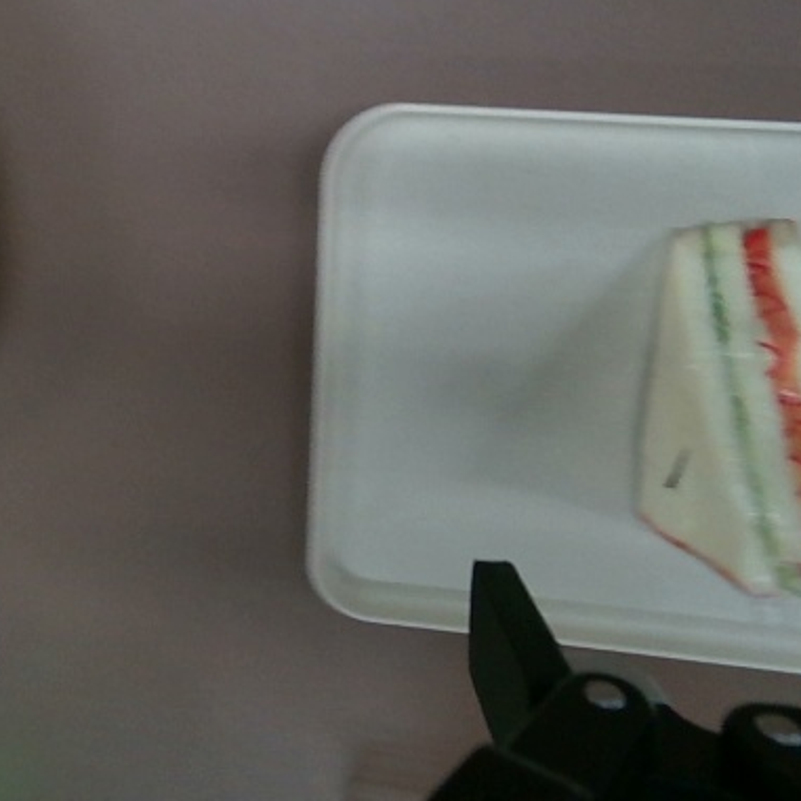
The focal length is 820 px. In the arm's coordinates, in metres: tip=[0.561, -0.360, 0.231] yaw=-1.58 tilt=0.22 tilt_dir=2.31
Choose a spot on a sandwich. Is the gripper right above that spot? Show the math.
Sandwich: pixel (751, 411)
Spot straight below the gripper: (346, 270)
Gap right in the picture ≈ 0.156 m
Gap up in the picture ≈ -0.030 m
Picture right, in the arm's axes = (cos(yaw), sin(yaw)) = (cos(-1.58), sin(-1.58)) = (-0.009, -1.000)
Picture up, in the arm's axes = (-sin(yaw), cos(yaw)) = (1.000, -0.009)
Move = gap right * picture right + gap up * picture up = 0.156 * (-0.009, -1.000) + (-0.030) * (1.000, -0.009) = (-0.031, -0.156) m
New position = tip + move = (0.561, -0.360) + (-0.031, -0.156) = (0.530, -0.516) m
Distance to move = sqrt((-0.031)^2 + (-0.156)^2) = 0.159 m
Lined up (within 0.02 m)? 0.159 >= 0.02, so no
